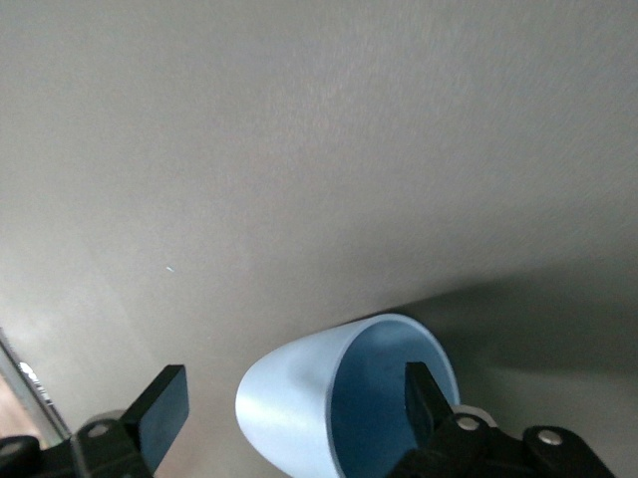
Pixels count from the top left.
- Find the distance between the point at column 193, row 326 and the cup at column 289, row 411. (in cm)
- Estimated: 19.4 cm.
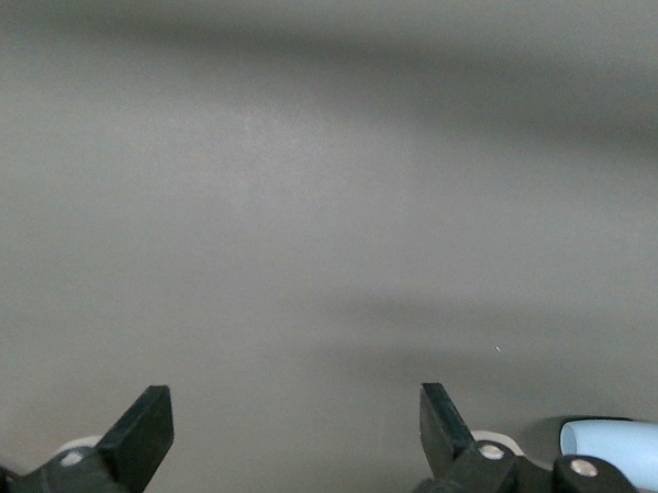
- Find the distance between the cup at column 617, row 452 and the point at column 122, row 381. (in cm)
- Estimated: 62.8 cm.
